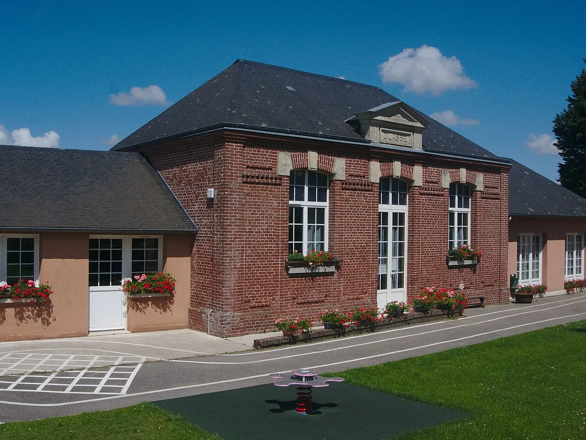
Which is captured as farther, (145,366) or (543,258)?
(543,258)

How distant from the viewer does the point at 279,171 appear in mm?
15270

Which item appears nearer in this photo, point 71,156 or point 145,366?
point 145,366

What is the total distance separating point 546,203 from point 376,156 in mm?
10860

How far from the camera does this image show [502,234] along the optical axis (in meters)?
21.7

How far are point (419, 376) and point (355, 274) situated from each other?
6008 mm

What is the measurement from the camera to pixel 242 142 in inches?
576

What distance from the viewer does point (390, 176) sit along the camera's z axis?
17.8 m

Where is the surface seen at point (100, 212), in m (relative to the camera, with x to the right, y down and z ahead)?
(-4.30, -0.18, 14.66)

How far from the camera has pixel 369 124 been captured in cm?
1715

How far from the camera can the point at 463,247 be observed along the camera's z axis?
66.1ft

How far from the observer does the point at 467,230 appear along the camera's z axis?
20.7 meters

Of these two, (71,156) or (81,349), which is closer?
(81,349)

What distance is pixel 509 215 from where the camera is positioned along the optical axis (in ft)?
73.3

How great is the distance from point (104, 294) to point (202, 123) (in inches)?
181

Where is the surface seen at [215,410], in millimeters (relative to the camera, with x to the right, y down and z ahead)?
(-1026, 2518, 8778)

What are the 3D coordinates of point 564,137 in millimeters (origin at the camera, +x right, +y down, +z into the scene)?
(18988, -5799, 46507)

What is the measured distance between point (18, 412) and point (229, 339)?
6.17 metres

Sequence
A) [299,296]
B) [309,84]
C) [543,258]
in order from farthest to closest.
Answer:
[543,258] > [309,84] > [299,296]

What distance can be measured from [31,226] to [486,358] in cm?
935

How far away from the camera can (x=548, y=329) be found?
1596cm

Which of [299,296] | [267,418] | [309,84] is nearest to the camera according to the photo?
[267,418]

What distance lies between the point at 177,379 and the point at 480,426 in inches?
192
